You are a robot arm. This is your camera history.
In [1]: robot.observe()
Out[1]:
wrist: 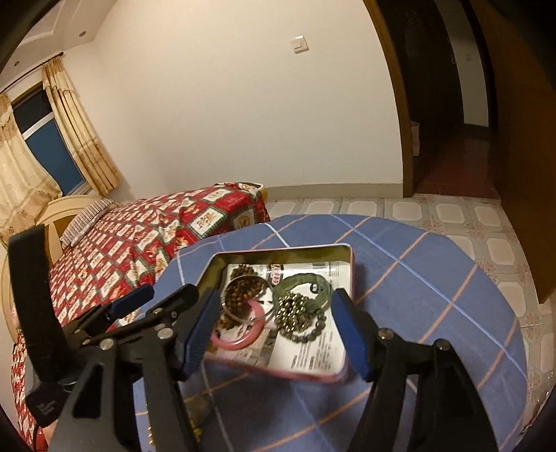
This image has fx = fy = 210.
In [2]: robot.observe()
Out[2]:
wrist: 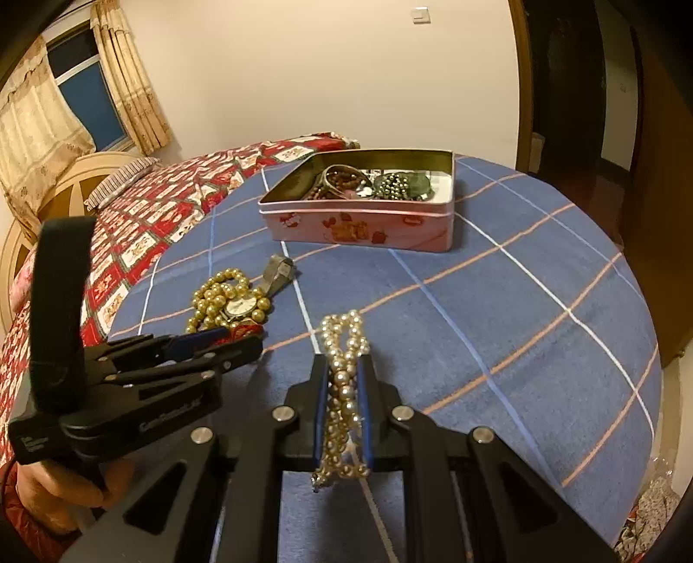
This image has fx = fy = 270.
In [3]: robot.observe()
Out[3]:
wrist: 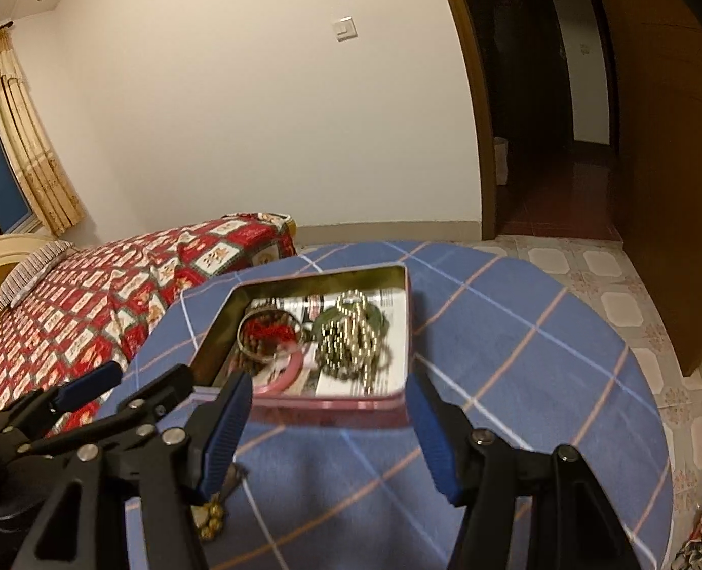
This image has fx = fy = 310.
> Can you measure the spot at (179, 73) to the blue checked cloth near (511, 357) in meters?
1.84 m
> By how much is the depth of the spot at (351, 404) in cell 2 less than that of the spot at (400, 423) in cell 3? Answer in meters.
0.11 m
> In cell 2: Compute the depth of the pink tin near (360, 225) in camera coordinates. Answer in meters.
0.23 m
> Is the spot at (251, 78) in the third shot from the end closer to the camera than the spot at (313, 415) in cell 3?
No
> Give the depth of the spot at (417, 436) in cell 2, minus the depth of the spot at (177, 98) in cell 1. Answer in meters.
-1.25 m
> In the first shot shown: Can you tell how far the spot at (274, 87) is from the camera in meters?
1.05 m
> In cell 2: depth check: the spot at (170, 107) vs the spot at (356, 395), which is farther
The spot at (170, 107)
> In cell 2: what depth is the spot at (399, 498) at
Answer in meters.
0.10 m
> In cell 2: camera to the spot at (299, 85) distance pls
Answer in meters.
1.25 m
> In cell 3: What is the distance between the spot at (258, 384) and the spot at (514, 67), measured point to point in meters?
2.91 m
